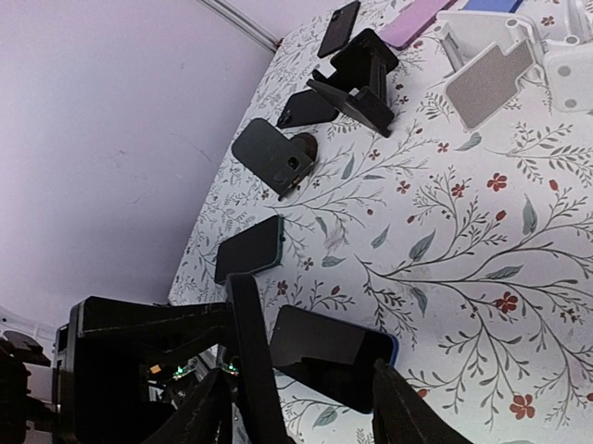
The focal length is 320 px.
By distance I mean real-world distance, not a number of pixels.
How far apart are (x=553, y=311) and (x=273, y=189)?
1.146 ft

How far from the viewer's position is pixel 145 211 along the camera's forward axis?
64.4 centimetres

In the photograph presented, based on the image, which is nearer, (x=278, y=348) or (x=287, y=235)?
(x=278, y=348)

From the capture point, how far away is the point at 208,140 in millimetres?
717

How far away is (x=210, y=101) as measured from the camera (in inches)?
27.83

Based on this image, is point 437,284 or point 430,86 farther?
point 430,86

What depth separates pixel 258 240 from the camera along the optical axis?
42.1 centimetres

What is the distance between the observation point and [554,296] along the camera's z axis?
0.156 m

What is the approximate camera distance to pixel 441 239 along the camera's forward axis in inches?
9.43

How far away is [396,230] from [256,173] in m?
0.212

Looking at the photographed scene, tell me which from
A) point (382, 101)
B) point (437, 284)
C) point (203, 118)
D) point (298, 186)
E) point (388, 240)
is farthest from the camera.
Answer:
point (203, 118)

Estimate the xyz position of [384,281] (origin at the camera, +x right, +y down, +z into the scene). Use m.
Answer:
(0.076, 0.054, 0.267)

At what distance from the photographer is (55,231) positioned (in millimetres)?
522

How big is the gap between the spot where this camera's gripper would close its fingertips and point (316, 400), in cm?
20.8

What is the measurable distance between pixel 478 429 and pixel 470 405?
0.063 feet

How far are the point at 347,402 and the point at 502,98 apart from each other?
29.6 cm

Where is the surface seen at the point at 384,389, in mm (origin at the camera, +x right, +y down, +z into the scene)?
(25, 48, 78)

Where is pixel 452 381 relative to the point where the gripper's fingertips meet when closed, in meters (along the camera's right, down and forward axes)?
(0.109, 0.063, 0.093)

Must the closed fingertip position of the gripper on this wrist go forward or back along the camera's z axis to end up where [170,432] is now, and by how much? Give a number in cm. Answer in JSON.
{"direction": "back", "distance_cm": 3.6}

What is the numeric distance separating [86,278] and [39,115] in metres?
0.364

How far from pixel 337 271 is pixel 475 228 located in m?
0.142

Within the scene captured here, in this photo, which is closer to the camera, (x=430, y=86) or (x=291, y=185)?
(x=430, y=86)

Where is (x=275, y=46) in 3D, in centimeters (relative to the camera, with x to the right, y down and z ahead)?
(-5.9, -47.1, 76.8)

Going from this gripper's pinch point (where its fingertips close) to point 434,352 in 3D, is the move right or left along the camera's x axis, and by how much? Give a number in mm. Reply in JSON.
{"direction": "right", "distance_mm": 101}

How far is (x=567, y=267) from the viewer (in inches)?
6.10

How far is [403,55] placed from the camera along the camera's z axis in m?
0.358

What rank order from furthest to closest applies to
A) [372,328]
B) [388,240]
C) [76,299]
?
[76,299], [388,240], [372,328]
